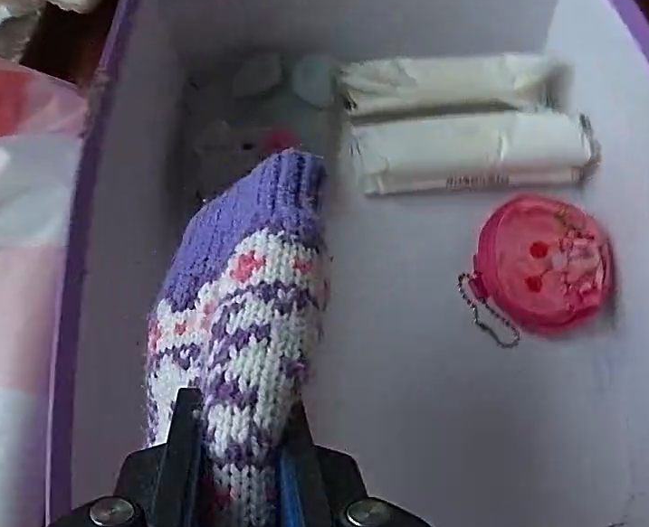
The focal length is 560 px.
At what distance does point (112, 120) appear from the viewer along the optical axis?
22.7cm

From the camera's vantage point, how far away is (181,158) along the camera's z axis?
0.288 metres

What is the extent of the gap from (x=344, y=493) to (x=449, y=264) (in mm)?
198

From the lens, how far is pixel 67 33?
1.084 metres

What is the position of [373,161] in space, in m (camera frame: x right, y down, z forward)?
(0.026, -0.052, 0.281)

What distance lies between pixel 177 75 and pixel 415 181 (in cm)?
15.4

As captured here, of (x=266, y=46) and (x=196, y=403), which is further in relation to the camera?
(x=266, y=46)

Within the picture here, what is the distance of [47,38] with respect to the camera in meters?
1.042

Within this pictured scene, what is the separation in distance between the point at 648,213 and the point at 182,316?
0.216 m

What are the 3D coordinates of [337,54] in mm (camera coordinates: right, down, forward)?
(11, -128, 328)

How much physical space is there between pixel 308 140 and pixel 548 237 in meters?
0.136

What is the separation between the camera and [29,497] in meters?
0.143

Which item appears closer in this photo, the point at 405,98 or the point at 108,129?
the point at 108,129

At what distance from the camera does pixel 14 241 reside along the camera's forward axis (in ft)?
0.580

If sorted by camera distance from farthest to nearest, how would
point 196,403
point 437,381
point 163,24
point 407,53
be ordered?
point 407,53
point 163,24
point 437,381
point 196,403

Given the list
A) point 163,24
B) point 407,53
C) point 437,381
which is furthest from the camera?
point 407,53

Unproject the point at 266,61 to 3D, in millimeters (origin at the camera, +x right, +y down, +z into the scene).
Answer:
(-32, -120, 315)

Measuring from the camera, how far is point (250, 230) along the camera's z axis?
128mm

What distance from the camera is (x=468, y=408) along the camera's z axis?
0.246 metres

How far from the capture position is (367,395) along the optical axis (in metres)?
0.247

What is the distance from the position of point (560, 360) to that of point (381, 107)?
16.2cm

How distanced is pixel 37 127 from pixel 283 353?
166 millimetres

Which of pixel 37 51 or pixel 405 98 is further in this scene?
pixel 37 51
